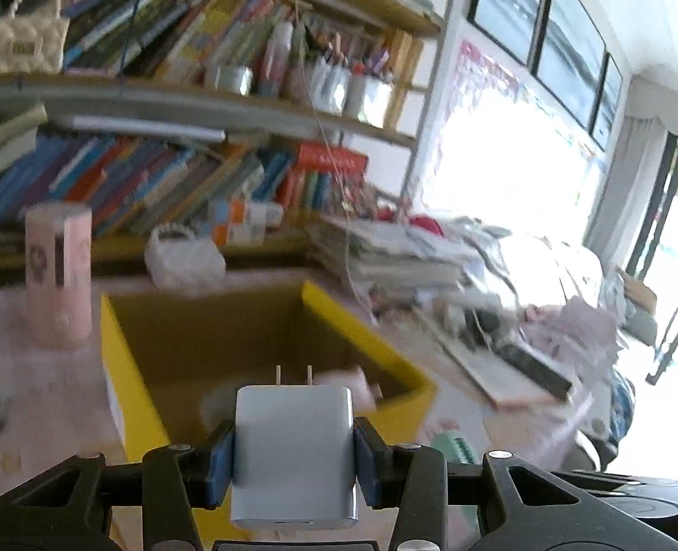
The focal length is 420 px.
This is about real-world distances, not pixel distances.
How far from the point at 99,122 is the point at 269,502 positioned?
2.084ft

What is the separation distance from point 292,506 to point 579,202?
3.144m

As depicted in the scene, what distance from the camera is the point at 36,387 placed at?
338 millimetres

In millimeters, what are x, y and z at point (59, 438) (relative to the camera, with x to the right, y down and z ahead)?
(-251, 141, 293)

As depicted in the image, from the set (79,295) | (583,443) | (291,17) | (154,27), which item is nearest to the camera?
(79,295)

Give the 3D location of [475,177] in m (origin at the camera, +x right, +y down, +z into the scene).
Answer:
(0.574, -0.422, 1.667)

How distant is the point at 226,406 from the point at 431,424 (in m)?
0.248

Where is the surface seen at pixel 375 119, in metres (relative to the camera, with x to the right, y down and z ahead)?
(0.080, -0.329, 0.841)

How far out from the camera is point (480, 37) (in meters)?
1.350

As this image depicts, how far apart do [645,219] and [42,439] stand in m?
4.117

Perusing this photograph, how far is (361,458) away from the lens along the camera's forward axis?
109 millimetres

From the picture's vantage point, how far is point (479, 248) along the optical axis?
141.8cm

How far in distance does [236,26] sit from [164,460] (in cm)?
76.9

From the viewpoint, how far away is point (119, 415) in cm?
30.6

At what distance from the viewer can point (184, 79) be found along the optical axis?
2.075 ft

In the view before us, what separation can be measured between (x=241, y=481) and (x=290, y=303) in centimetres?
36.9

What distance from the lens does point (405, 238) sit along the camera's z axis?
0.825 m

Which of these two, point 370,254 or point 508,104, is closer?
point 370,254

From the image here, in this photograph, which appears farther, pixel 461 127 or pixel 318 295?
pixel 461 127

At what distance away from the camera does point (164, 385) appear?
41.2 centimetres

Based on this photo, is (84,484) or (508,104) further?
(508,104)

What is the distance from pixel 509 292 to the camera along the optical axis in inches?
62.26

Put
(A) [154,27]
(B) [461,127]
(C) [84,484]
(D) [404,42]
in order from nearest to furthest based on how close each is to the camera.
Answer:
1. (C) [84,484]
2. (A) [154,27]
3. (D) [404,42]
4. (B) [461,127]
